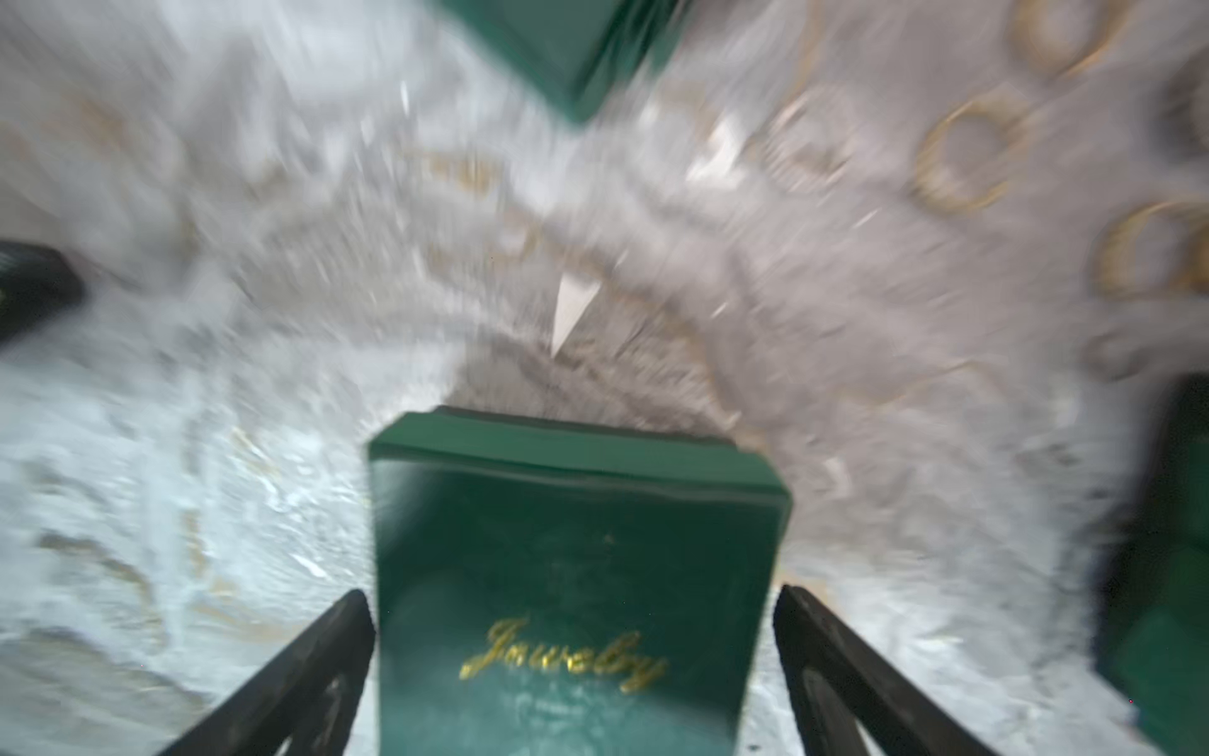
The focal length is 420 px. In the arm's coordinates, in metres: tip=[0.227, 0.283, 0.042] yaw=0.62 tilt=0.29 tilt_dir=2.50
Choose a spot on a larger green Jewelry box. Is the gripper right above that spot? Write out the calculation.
Larger green Jewelry box: at (594, 586)
Spot straight below the gripper: (583, 614)
Gap right in the image ≈ 0.002 m
Gap up in the image ≈ 0.012 m
Image right, in the arm's axes = (cos(yaw), sin(yaw)) = (cos(0.62), sin(0.62)) = (0.814, 0.581)
Image up, in the arm's axes = (-sin(yaw), cos(yaw)) = (-0.581, 0.814)
Move = gap right * image right + gap up * image up = 0.002 * (0.814, 0.581) + 0.012 * (-0.581, 0.814) = (-0.005, 0.011) m
New position = tip + move = (0.227, 0.283) + (-0.005, 0.011) = (0.222, 0.294) m
Distance to move = sqrt((-0.005)^2 + 0.011^2) = 0.012 m
Lined up (within 0.02 m)? 0.012 < 0.02, so yes
